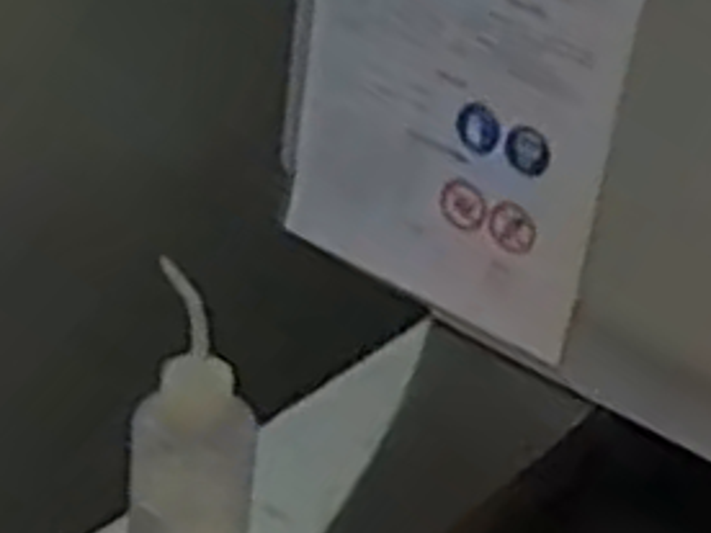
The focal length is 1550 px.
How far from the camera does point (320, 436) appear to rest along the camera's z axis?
110.3cm

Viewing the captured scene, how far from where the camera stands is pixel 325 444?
3.635ft

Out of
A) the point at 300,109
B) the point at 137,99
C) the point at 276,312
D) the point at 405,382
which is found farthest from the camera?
the point at 276,312

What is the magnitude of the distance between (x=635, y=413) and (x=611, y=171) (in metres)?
0.137

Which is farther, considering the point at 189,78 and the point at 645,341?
the point at 189,78

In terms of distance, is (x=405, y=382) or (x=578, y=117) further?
(x=405, y=382)

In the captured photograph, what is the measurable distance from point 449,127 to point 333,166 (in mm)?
97

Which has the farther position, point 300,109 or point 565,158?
point 300,109

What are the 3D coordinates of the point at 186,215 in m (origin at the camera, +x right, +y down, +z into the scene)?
(-0.124, -0.038, 1.133)

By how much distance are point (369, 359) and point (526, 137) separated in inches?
13.12

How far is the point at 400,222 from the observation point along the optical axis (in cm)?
85.1

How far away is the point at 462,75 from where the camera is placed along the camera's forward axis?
0.822 m

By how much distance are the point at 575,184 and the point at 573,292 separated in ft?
0.201

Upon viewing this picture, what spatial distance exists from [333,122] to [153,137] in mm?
192

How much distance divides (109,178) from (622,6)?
1.348 feet

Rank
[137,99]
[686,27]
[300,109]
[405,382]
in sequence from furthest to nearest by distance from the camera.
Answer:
[405,382] → [137,99] → [300,109] → [686,27]

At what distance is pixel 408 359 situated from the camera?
1.132 metres

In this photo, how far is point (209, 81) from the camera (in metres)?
1.060

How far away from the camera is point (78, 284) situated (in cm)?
105.1

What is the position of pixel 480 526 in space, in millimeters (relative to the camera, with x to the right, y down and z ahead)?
(83, 173, 1024)

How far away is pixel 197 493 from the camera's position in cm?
86.3

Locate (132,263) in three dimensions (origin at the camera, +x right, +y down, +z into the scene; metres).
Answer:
(-0.161, -0.002, 1.114)

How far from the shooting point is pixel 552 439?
3.424ft
